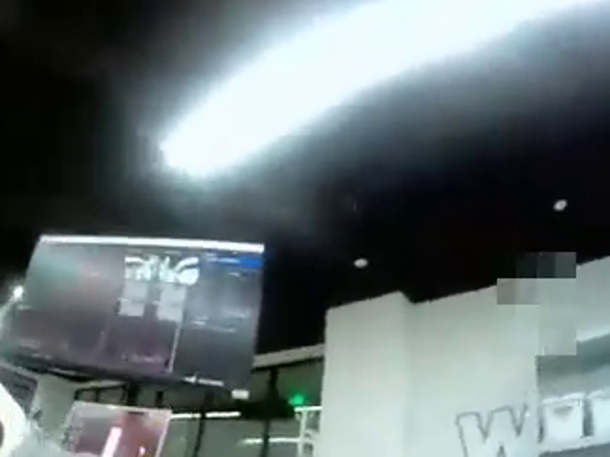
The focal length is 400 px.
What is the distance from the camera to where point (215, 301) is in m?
0.83

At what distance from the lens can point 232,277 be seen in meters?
0.87

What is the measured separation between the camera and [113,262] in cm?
86.3

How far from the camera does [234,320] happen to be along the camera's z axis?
807 millimetres

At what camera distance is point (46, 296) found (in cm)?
79.7

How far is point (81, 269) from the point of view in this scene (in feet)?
2.77

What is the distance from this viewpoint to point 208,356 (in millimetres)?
757
